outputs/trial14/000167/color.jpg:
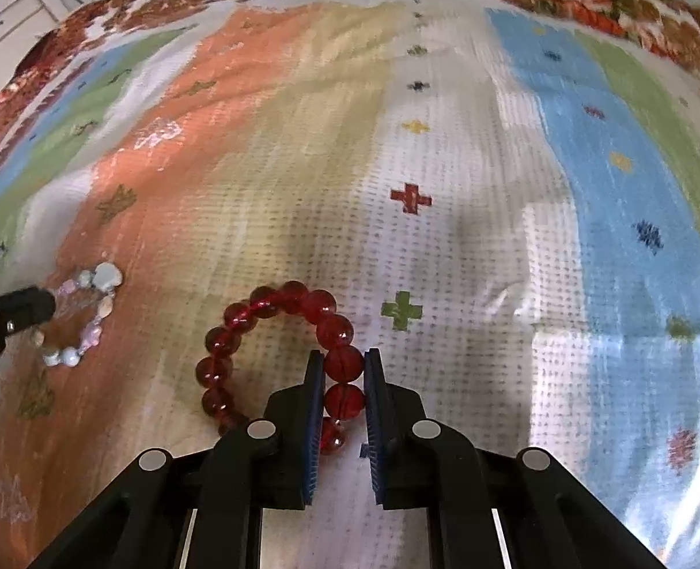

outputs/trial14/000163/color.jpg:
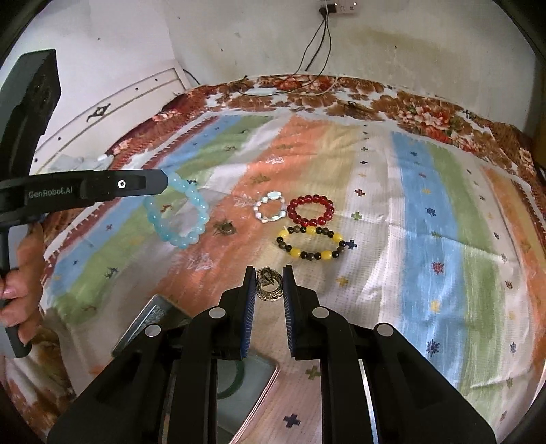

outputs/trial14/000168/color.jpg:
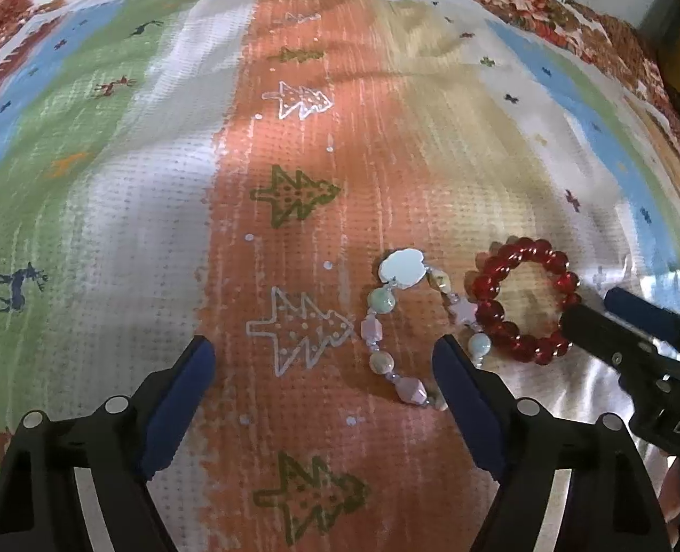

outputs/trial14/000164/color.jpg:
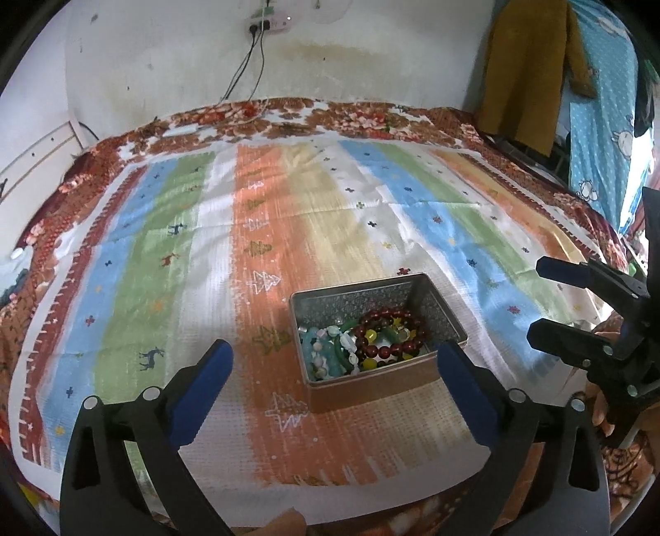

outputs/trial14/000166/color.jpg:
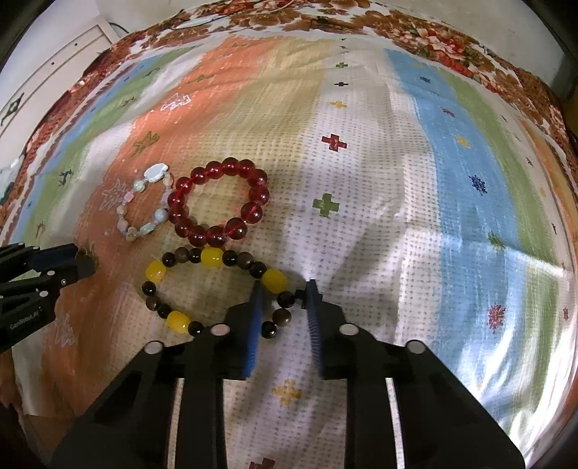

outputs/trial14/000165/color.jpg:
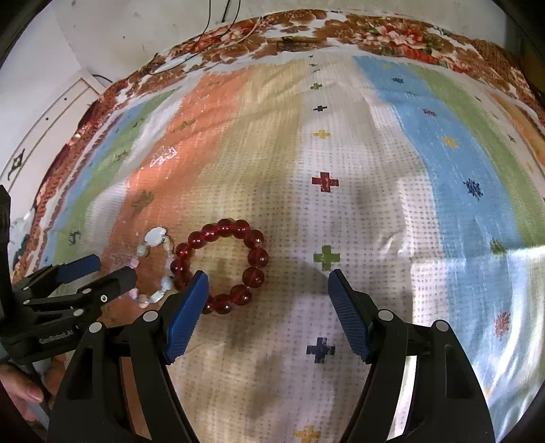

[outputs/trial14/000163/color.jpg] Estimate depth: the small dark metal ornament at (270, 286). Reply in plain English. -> Relative to the camera, the small dark metal ornament at (270, 286) sits at a depth of 0.118 metres.
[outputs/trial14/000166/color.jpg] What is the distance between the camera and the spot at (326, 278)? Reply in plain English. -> Looking through the camera, the spot at (326, 278) is about 0.120 metres away.
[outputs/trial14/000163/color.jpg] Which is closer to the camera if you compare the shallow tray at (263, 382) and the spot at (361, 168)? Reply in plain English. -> Between the spot at (361, 168) and the shallow tray at (263, 382), the nearer to the camera turns out to be the shallow tray at (263, 382).
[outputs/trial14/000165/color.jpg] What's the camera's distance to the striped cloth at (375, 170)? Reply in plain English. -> The depth of the striped cloth at (375, 170) is 0.145 metres.
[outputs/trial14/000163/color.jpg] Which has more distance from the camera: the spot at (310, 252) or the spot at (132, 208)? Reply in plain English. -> Comparing the spot at (132, 208) with the spot at (310, 252), the object at greater depth is the spot at (132, 208).
